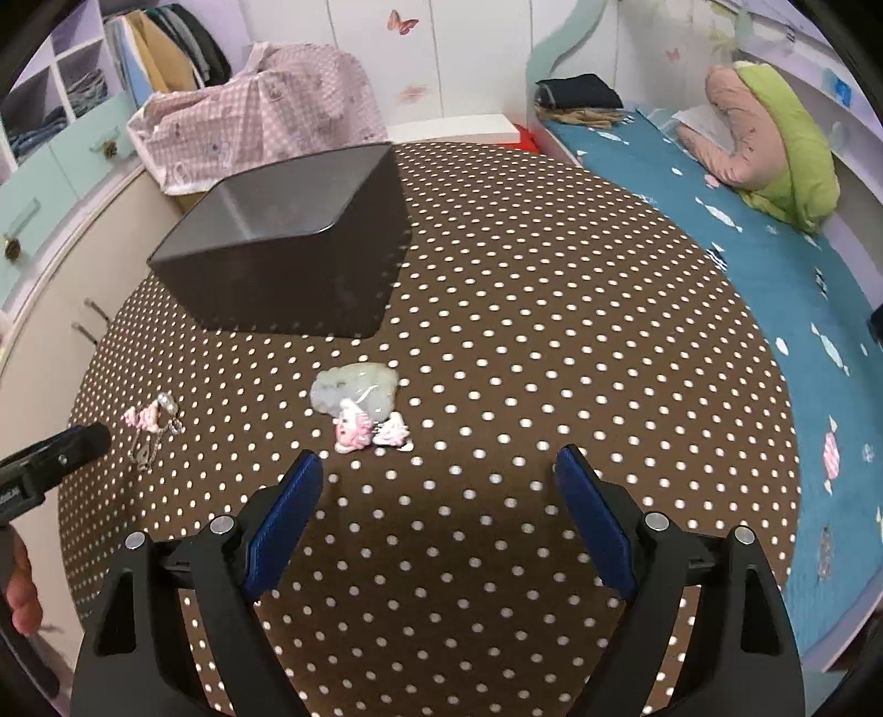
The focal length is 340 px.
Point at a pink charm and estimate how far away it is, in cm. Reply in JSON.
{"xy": [354, 424], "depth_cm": 14.1}
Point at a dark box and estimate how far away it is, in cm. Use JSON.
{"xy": [298, 245], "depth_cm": 12.7}
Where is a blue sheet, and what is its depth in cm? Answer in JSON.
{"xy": [636, 158], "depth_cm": 83.8}
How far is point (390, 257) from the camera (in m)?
0.183
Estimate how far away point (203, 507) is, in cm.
13.6
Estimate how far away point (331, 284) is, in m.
0.145
